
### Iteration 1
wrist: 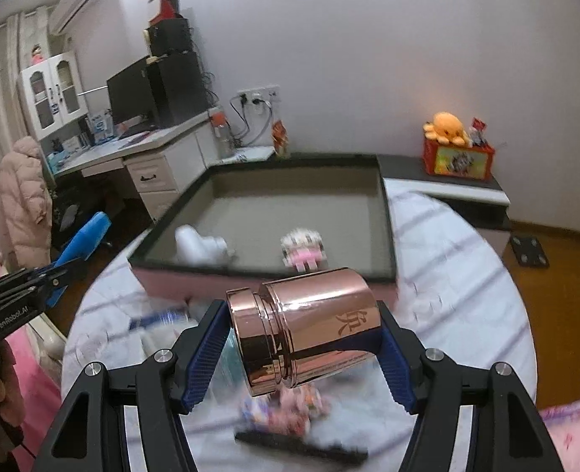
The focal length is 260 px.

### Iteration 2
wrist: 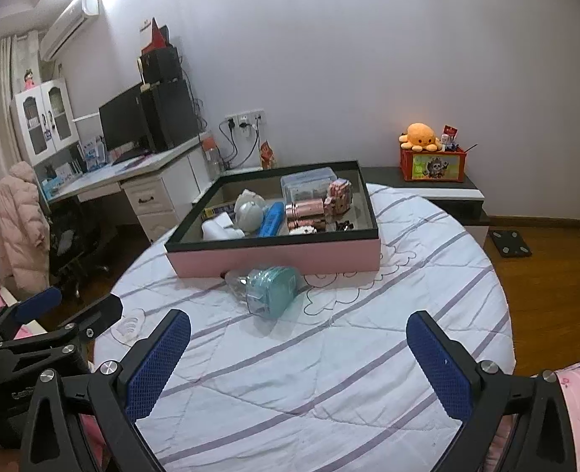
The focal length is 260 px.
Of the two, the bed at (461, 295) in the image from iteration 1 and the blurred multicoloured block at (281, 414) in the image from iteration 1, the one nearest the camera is the blurred multicoloured block.
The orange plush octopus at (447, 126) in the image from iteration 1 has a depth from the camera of 86.9 centimetres.
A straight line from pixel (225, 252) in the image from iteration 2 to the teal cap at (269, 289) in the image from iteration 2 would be 8.9 centimetres long.
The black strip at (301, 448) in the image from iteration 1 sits 13.1 centimetres from the camera.
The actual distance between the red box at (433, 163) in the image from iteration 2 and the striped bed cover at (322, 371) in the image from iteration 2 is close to 118.7 centimetres.
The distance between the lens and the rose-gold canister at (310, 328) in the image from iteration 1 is 8.3 centimetres.
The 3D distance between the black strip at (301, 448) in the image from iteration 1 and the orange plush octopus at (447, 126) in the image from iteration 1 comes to 115.4 centimetres.
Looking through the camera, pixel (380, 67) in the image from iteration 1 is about 97.2 centimetres away.
